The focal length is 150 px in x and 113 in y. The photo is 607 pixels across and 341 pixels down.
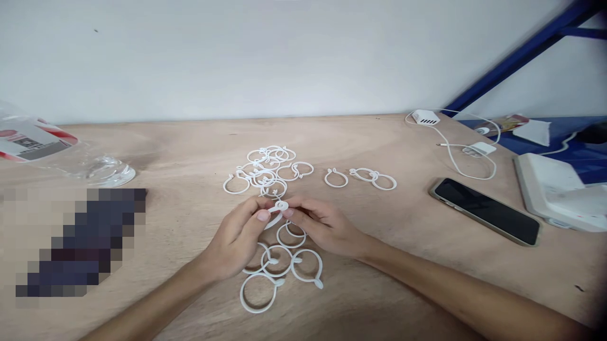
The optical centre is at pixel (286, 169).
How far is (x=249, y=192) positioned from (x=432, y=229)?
12.48 inches

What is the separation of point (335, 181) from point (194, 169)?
0.292 m

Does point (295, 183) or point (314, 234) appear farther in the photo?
point (295, 183)

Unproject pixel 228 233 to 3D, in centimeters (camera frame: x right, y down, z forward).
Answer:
(-6.5, 9.5, 16.4)

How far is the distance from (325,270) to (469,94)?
781mm

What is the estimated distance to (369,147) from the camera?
37.7 cm

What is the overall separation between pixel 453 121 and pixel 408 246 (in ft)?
1.918

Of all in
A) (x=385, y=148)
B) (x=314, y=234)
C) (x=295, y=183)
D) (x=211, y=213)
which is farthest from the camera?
(x=385, y=148)

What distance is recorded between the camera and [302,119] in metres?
0.455

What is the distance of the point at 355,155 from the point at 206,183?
1.105ft

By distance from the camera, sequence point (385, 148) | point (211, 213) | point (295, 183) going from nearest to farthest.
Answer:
point (211, 213)
point (295, 183)
point (385, 148)

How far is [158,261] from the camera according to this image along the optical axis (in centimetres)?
19.7

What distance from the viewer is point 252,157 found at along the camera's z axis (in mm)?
330

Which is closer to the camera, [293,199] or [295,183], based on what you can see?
[293,199]

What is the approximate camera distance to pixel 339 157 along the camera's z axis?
0.343 meters

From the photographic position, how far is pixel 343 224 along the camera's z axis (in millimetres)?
174

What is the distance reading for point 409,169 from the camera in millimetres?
332

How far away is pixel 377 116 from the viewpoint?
0.488 meters

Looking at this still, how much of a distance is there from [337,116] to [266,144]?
0.281 metres

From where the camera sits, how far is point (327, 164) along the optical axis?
0.325 m

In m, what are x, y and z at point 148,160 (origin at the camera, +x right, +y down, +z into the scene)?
(-0.304, -0.025, 0.322)

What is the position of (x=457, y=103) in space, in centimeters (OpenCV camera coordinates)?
(57.9, -29.5, 49.8)
